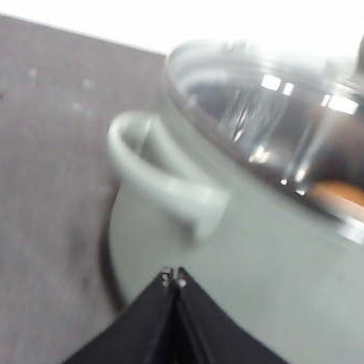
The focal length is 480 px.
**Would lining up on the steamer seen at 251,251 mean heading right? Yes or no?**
yes

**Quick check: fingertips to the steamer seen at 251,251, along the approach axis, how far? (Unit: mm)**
approximately 82 millimetres

